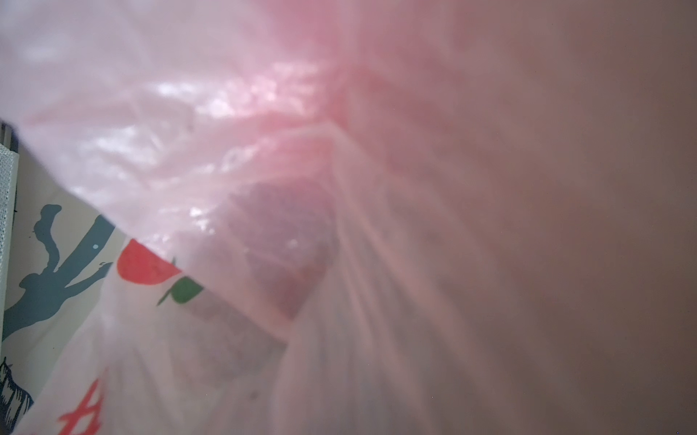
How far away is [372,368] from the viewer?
77 millimetres

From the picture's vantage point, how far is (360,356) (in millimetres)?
119

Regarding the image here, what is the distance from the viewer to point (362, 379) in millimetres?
110

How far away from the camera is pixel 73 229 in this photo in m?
0.360

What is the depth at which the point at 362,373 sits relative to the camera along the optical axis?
0.112 meters

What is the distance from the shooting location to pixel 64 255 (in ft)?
1.144

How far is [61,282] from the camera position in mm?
340
